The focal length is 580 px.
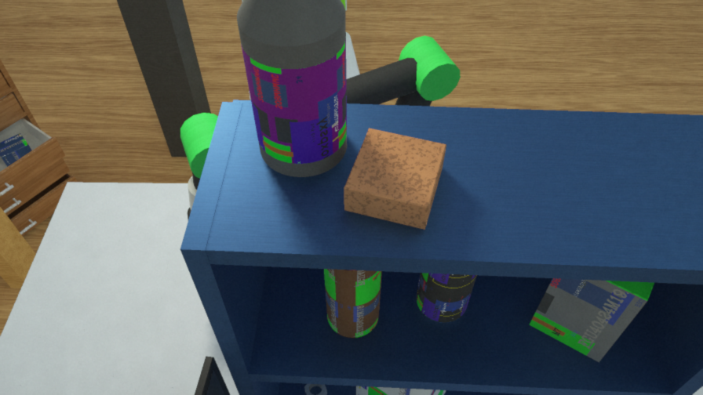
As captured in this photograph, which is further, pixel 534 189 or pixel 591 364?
pixel 591 364

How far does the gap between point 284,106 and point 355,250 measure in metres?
0.108

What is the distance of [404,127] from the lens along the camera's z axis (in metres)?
0.473

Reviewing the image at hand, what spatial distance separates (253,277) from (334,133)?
0.211 metres

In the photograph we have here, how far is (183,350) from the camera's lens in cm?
104.5

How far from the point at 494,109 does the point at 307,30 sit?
8.04 inches

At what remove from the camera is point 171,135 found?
99.73 inches

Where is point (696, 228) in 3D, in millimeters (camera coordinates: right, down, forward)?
(243, 22, 407)

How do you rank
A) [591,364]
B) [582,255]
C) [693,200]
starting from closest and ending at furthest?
1. [582,255]
2. [693,200]
3. [591,364]

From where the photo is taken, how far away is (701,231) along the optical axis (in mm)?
406

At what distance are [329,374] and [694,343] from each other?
331 mm

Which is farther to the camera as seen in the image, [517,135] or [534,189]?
[517,135]

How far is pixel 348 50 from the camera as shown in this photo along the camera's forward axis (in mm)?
2399

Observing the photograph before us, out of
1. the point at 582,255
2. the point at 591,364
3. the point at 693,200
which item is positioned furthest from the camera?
the point at 591,364

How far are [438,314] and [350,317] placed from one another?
9.4cm

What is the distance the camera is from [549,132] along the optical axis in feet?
1.538

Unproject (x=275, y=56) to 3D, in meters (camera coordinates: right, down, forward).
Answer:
(-0.047, -0.087, 0.354)

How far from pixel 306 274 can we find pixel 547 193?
29.4 cm

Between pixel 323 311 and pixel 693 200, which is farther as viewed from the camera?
pixel 323 311

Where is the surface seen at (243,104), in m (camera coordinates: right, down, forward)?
(-0.091, -0.079, 0.491)

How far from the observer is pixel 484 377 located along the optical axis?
557 mm

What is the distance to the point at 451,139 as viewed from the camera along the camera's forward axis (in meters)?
0.464

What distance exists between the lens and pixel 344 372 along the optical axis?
561 mm
